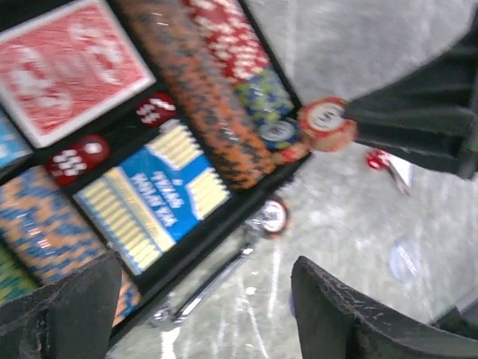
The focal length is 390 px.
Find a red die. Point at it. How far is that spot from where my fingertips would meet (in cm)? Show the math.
Where the fingertips would meet: pixel (204, 260), depth ≈ 14.9 cm
Red die: pixel (156, 110), depth ≈ 26.8 cm
Ahead = object depth − fingertip depth = 26.8 − 14.9 = 11.9 cm
Right of the fingertips ≈ -3.8 cm
Down from the fingertips ≈ -9.1 cm
Total distance = √(ahead² + right² + down²) = √(11.9² + (-3.8)² + (-9.1)²) = 15.5 cm
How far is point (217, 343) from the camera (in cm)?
31.3
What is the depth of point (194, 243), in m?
0.269
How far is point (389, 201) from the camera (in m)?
0.436
